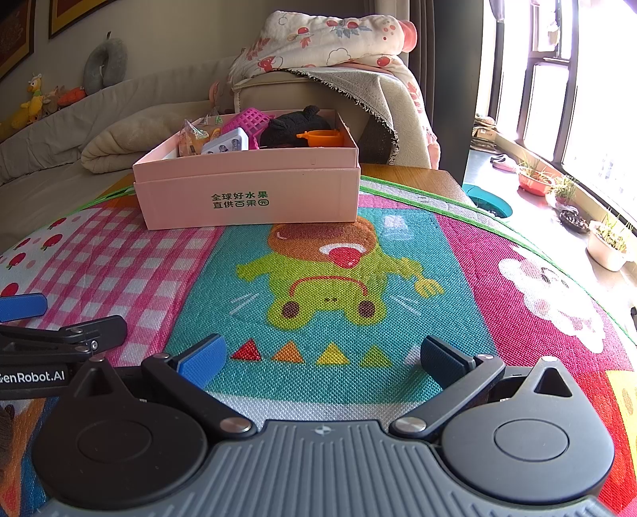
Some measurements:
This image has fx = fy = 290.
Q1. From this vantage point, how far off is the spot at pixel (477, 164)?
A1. 2.2 meters.

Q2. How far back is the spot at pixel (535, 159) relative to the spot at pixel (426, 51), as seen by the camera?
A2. 1.4 meters.

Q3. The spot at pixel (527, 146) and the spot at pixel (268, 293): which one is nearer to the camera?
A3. The spot at pixel (268, 293).

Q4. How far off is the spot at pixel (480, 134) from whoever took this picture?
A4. 2.7 meters.

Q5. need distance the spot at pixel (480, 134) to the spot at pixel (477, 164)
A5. 0.8 meters.

